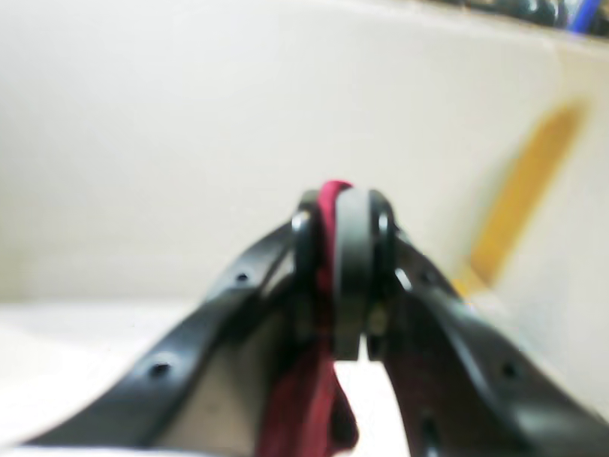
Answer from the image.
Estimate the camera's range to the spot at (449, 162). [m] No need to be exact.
0.54 meters from the camera.
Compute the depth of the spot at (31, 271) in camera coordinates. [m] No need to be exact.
Around 0.55 meters.
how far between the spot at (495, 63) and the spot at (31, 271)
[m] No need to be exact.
Roughly 0.64 meters.
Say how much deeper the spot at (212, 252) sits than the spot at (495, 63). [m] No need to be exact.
by 0.08 meters
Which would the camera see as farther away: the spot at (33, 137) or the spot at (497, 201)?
I'd go with the spot at (497, 201).
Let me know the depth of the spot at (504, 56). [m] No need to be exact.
Around 0.48 meters.
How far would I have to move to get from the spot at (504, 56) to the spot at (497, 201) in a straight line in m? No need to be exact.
The distance is about 0.20 meters.
